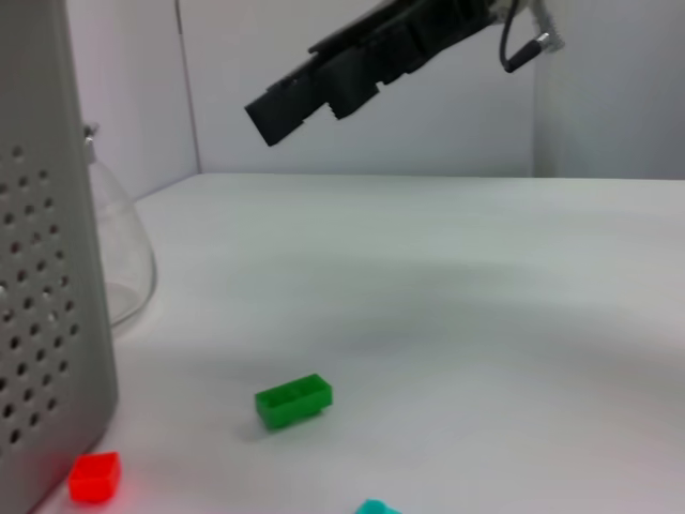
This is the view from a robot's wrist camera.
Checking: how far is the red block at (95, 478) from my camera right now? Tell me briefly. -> Somewhere near 0.242 meters.
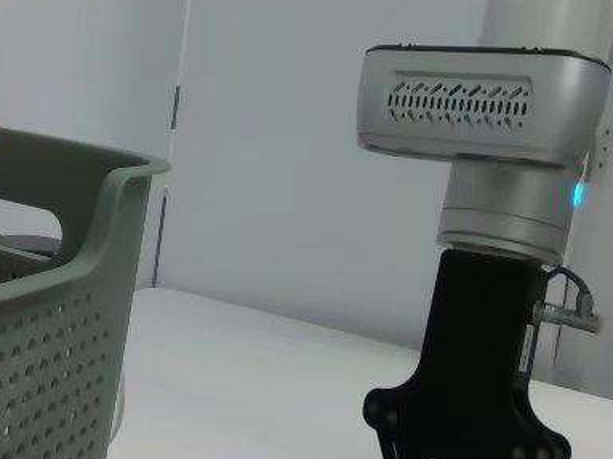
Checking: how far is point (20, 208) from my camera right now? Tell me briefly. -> Somewhere near 0.760 meters.
